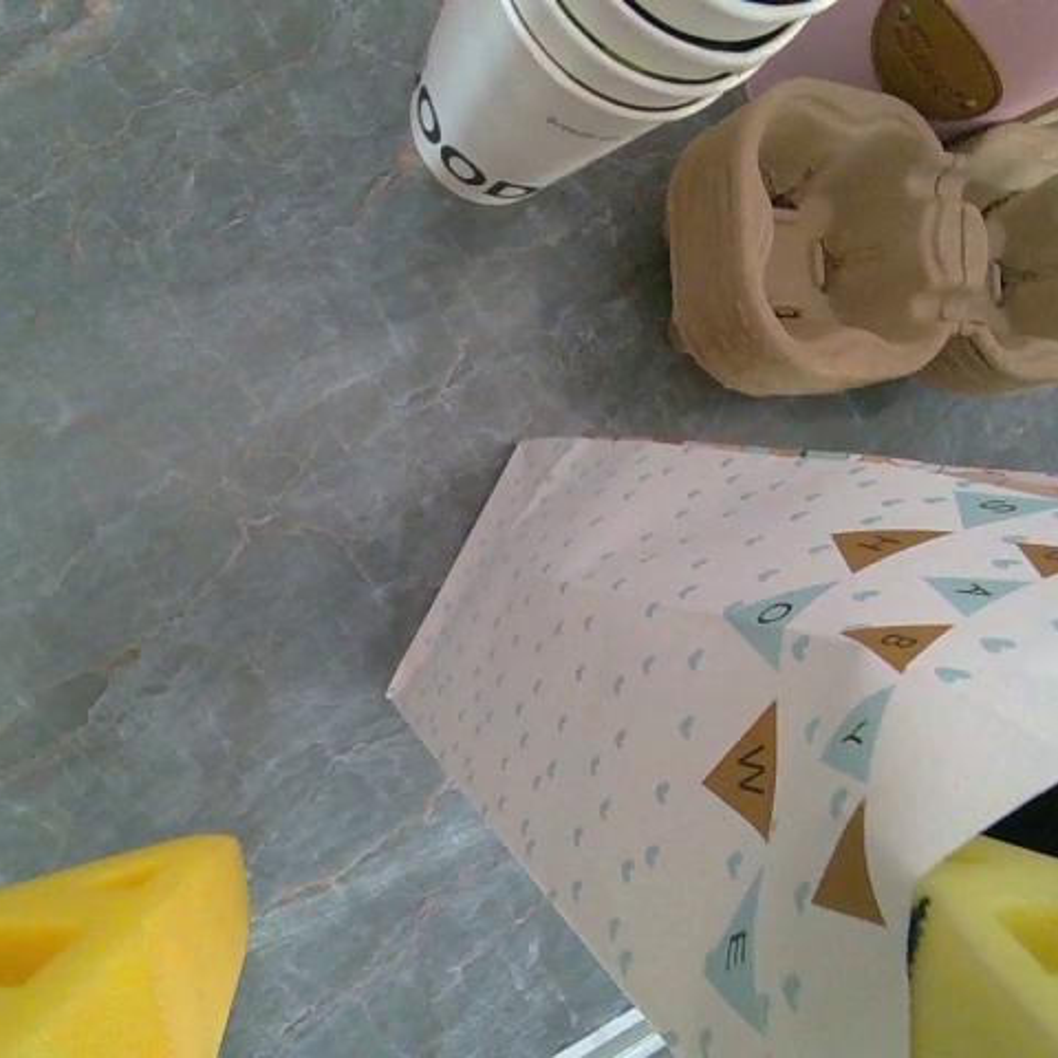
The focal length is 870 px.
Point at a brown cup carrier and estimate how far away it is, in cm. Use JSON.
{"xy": [849, 252], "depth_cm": 35.2}
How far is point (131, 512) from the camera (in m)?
0.289
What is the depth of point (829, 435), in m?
0.410
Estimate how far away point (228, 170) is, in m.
0.301
